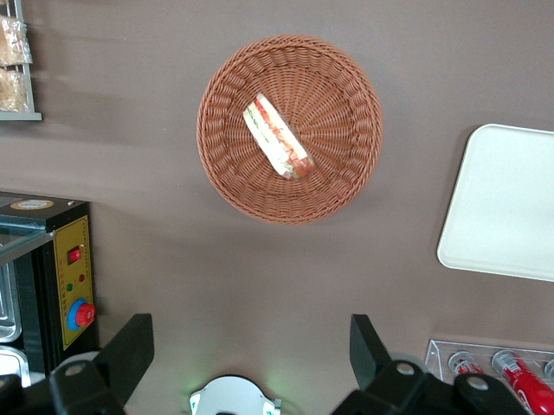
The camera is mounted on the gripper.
How far past the fingertips, in the pointing direction, is the sandwich at x=277, y=138? A rough figure will do. -> ~346 millimetres
Based on this wrist cam shot, is the sandwich at x=277, y=138 left of where the TCP is now? -> no
In the gripper's frame of reference, is the sandwich at x=277, y=138 up or down from the jaws' axis, and how much? A rough figure will do. -> 103 millimetres up
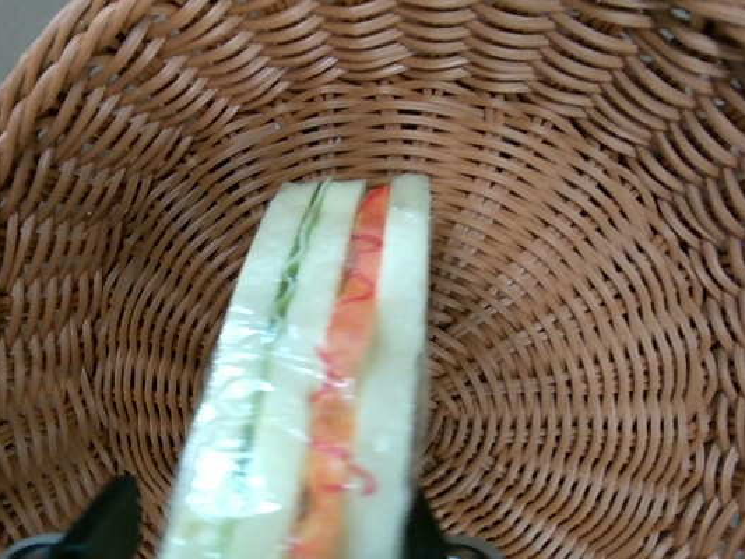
How far past the fingertips, in the pointing direction, is the basket at x=584, y=329? A rough figure will do. -> ~22 millimetres
Based on this wrist cam shot, is the basket at x=584, y=329 left of where the TCP is now? -> no
In the gripper's frame of reference, is the basket at x=584, y=329 up or down from the jaws' axis, and how much? A rough figure will do. -> 46 millimetres up
